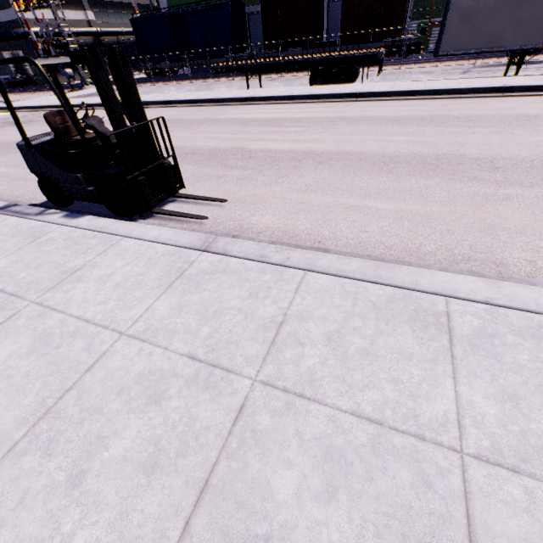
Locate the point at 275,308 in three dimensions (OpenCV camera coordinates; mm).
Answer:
(34, 327, 2408)

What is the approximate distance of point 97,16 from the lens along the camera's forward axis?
148 ft

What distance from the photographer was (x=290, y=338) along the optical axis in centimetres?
215

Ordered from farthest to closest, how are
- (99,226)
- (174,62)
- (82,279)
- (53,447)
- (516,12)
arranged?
(174,62)
(516,12)
(99,226)
(82,279)
(53,447)

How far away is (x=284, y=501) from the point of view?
1.39m

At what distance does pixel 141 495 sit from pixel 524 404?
2271 millimetres

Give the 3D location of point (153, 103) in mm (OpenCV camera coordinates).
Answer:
(-6509, -9329, 15039)

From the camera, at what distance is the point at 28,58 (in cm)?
353

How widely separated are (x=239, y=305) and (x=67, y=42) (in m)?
34.7

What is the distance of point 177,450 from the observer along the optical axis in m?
1.60

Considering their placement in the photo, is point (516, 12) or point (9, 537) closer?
point (9, 537)

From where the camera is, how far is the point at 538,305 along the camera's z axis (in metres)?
2.17

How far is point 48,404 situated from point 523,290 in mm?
3780

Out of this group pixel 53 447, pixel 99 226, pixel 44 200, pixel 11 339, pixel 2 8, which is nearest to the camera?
pixel 53 447

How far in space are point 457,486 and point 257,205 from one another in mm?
4078

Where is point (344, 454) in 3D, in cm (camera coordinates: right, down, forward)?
(41, 102, 152)

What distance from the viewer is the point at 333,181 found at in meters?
5.09

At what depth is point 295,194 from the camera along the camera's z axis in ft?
15.8

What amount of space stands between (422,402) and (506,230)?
119 inches

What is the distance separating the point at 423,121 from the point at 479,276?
7094 mm

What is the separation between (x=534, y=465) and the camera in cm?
141

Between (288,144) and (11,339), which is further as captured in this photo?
(288,144)

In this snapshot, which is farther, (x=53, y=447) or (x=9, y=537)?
(x=53, y=447)
